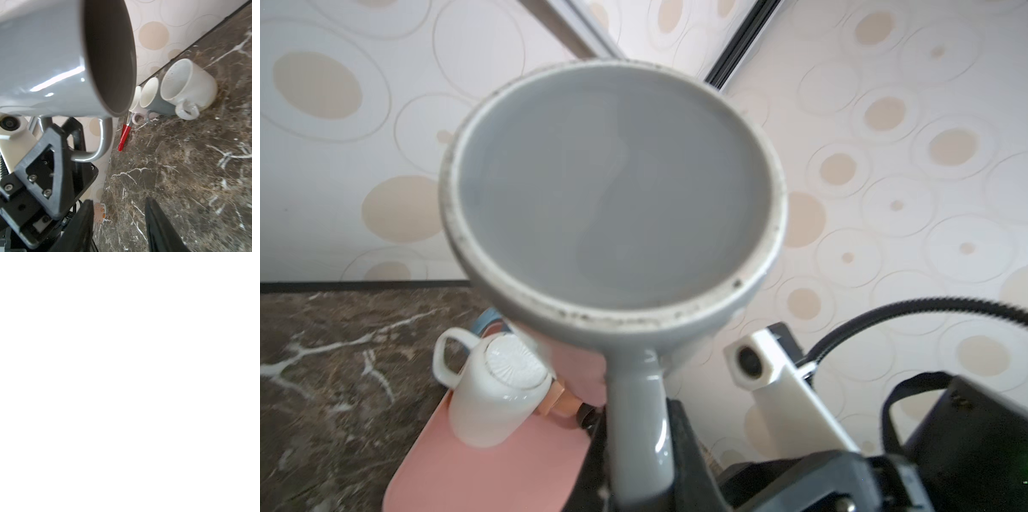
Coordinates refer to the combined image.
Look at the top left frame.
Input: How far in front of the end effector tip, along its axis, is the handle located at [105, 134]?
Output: 0.030 metres.
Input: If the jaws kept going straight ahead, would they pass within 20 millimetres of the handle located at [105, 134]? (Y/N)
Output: N
